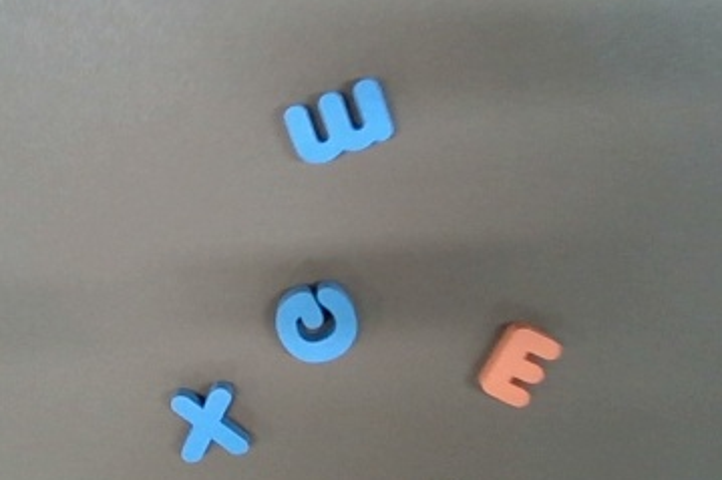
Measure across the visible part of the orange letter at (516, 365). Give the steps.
Actual size ≈ 3.1 cm
Edge pixels: (497, 397), (538, 332)
Size in the image = √((538 - 497)² + (397 - 332)²) = 77 px
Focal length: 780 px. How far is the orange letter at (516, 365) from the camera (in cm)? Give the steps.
Depth = focal length × actual size / size in the image = 780 × 3.1 / 77 = 31.4 cm
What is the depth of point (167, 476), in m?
0.34
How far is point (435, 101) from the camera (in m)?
0.30
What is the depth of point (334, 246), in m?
0.31
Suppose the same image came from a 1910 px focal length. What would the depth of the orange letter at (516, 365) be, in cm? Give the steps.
Depth = focal length × actual size / size in the image = 1910 × 3.1 / 77 = 76.9 cm
